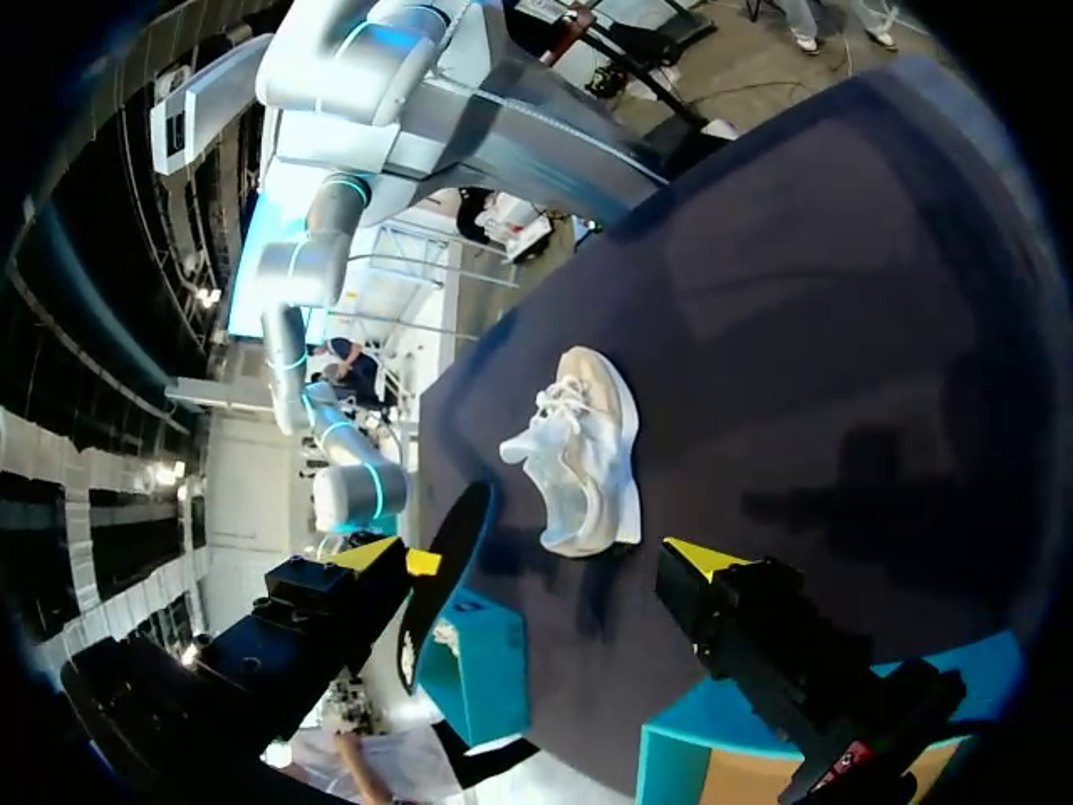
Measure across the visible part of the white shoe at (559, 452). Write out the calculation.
True size: about 16.5 cm
Edges: (500, 454), (631, 451)
Size in the image = sqrt((631 - 500)^2 + (454 - 451)^2) = 131 px
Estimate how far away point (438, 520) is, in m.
1.010
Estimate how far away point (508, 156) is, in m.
0.640
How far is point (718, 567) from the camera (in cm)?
7.4
